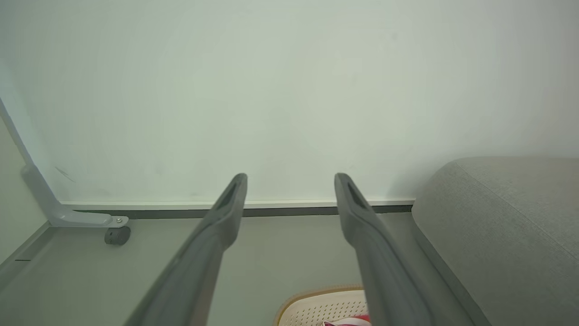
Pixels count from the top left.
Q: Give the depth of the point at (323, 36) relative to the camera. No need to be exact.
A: 0.49 meters
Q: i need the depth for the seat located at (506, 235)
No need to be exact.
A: 0.42 meters
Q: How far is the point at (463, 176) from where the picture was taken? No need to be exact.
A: 0.54 meters
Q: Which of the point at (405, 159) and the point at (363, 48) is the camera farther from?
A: the point at (405, 159)
